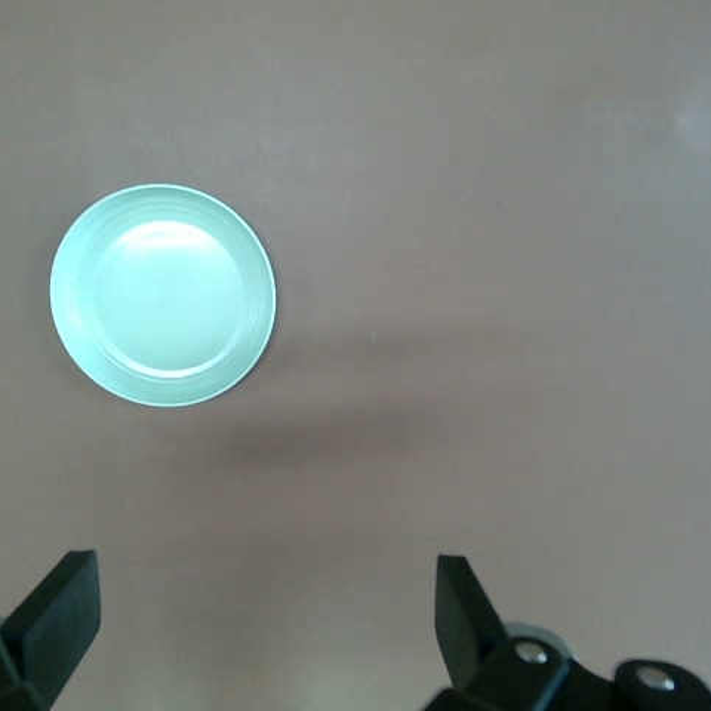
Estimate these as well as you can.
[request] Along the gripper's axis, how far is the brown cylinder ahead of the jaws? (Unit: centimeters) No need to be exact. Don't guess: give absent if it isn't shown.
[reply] absent
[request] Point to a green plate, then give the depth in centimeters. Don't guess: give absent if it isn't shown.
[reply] (x=160, y=292), 53 cm
